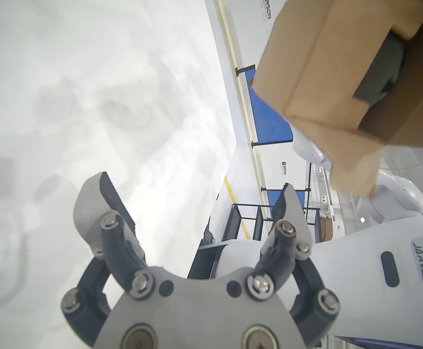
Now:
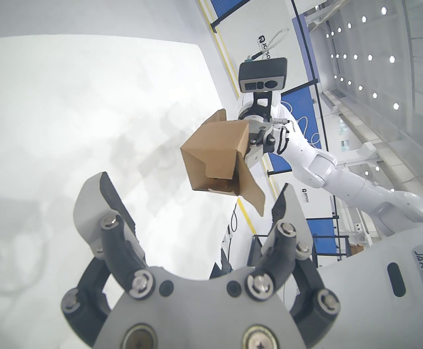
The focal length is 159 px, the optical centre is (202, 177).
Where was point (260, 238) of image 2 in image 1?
[239, 206]
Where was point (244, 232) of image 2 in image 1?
[224, 201]
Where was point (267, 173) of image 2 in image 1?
[252, 144]
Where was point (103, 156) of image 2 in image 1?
[44, 108]
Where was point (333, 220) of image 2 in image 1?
[305, 192]
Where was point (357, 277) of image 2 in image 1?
[346, 261]
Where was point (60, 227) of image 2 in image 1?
out of view
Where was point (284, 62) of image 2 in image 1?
out of view
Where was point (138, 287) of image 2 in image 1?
on the gripper
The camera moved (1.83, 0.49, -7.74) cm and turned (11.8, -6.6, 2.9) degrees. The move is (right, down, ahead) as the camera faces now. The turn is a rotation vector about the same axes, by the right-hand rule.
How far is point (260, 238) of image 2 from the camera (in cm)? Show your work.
Match in image 1: (239, 206)
Lens distortion: small
Corrected for the turn = (239, 206) rotated by (-11.8, 6.6, -2.9) degrees = (264, 241)
Disparity in x = 264 - 260 = 4 px, too small to triangulate
Depth by eye ≈ 235.4 cm
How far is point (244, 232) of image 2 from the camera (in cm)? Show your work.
Match in image 1: (224, 201)
Lens distortion: small
Corrected for the turn = (224, 201) rotated by (-11.8, 6.6, -2.9) degrees = (247, 235)
Disparity in x = 247 - 244 = 3 px, too small to triangulate
Depth by eye ≈ 209.4 cm
